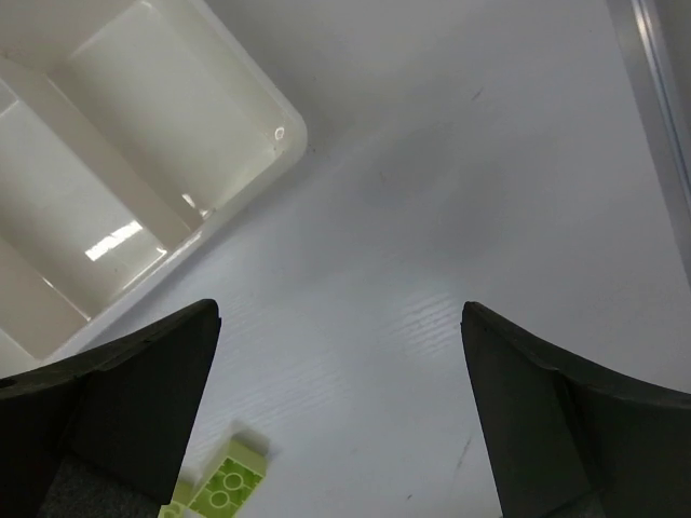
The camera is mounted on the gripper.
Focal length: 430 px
The pale brick @ (228, 481) sits 11.2 in from the camera.
Looking at point (497, 468) and point (641, 220), the camera sits closer to point (497, 468).
Between the metal rail @ (652, 109) and point (158, 173), the one more in the foreground is point (158, 173).
The camera is separated from point (669, 292) by 13.4 in.
Point (405, 114) appears at a camera distance of 11.1 in.
Of the two, point (629, 181) and point (205, 122), the farther is point (629, 181).
